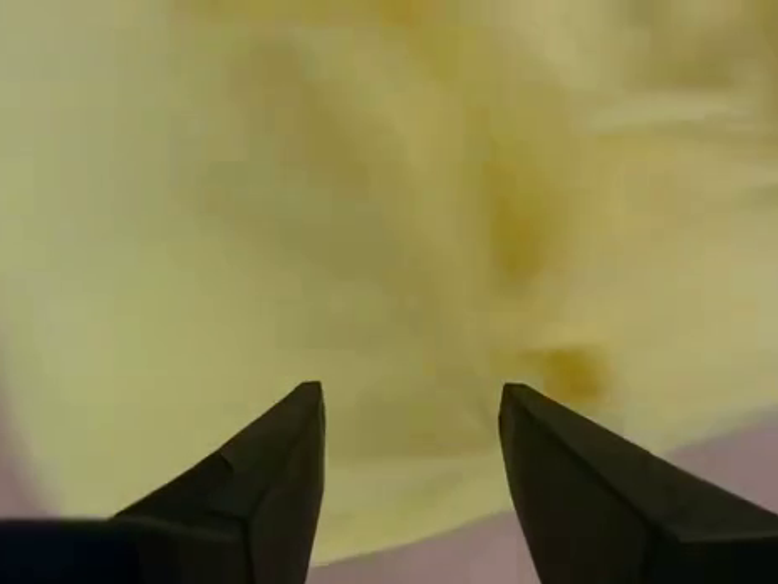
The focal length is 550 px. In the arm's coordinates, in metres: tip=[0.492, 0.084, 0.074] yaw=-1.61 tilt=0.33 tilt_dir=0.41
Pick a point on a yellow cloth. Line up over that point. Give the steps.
Yellow cloth: at (413, 202)
Where the gripper would land: (422, 349)
Offset right in the image: about -0.004 m
Offset up in the image: about 0.047 m
Image right, in the arm's axes = (cos(yaw), sin(yaw)) = (cos(-1.61), sin(-1.61)) = (-0.039, -0.999)
Image up, in the arm's axes = (-sin(yaw), cos(yaw)) = (0.999, -0.039)
Move = offset right * image right + offset up * image up = -0.004 * (-0.039, -0.999) + 0.047 * (0.999, -0.039) = (0.047, 0.002) m
New position = tip + move = (0.492, 0.084) + (0.047, 0.002) = (0.539, 0.086) m
Distance to move = sqrt(0.047^2 + 0.002^2) = 0.047 m
Lined up before moving (within 0.02 m)? 0.047 >= 0.02, so no
